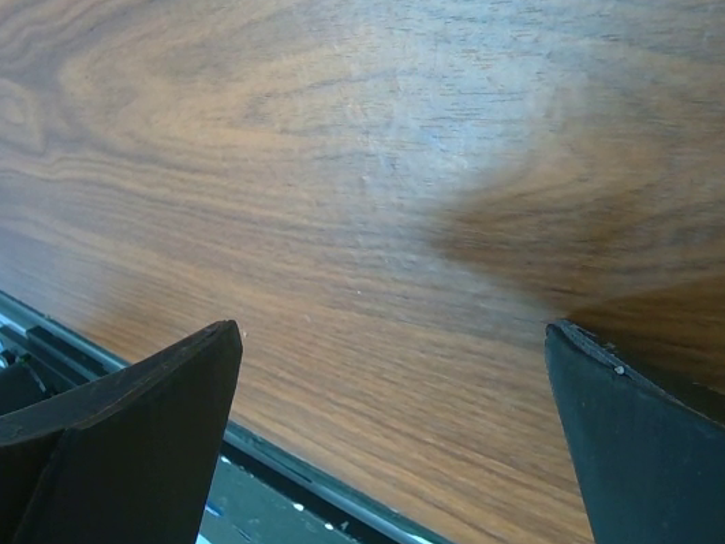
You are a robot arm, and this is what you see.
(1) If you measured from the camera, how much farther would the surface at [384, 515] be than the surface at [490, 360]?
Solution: Close to 8.9 centimetres.
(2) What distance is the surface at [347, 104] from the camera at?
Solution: Close to 16.3 centimetres.
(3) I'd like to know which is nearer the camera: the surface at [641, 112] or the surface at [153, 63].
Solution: That would be the surface at [641, 112].
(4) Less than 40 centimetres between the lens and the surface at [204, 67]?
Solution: Yes.
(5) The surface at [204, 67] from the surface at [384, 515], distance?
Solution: I get 21.2 centimetres.
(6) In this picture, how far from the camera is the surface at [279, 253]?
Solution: I'd estimate 21.7 centimetres.
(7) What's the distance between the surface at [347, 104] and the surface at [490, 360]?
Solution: Just about 9.1 centimetres.
